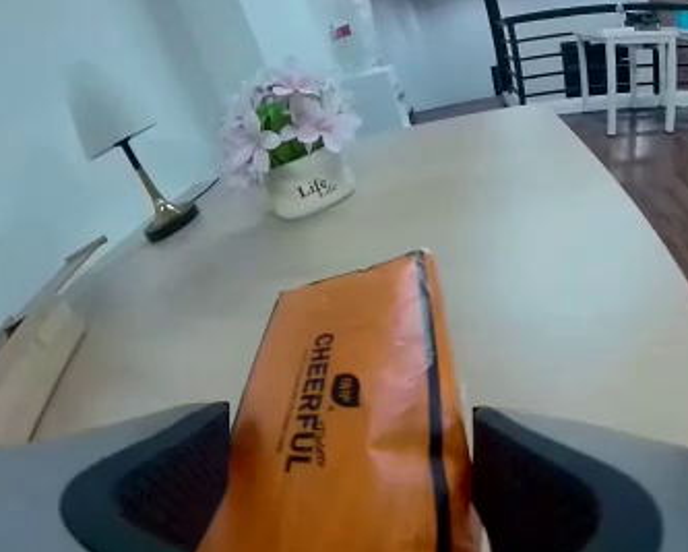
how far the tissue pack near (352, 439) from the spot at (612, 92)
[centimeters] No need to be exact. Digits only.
278
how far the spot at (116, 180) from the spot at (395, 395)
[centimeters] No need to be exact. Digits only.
94
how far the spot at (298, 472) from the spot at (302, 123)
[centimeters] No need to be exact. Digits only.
32
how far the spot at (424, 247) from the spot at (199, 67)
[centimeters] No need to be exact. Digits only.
116
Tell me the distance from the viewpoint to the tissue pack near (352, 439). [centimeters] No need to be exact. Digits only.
10
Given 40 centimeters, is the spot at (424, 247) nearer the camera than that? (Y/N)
Y
